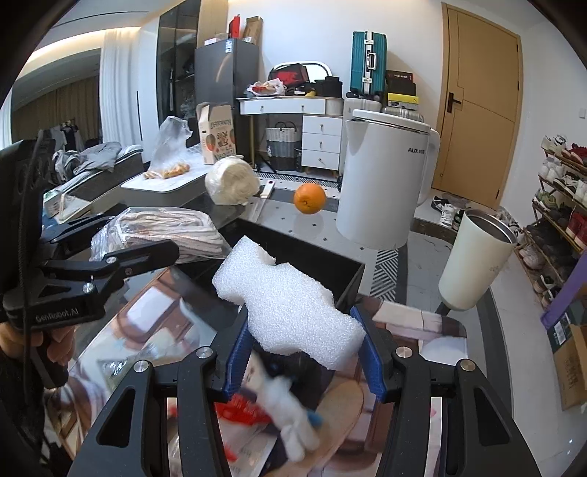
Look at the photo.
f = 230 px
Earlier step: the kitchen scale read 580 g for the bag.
Operator: which of the open black box near (315, 264) and the spot near (290, 303) does the camera see from farther away
Robot: The open black box
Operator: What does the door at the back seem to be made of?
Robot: It seems to be made of wood.
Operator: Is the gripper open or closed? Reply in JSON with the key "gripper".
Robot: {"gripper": "closed"}
Operator: Which is closer to the camera if you compare pixel (396, 139) and pixel (140, 108)?
Robot: Pixel (396, 139)
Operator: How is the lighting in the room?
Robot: The room is brightly lit.
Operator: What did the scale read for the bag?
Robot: 580 g
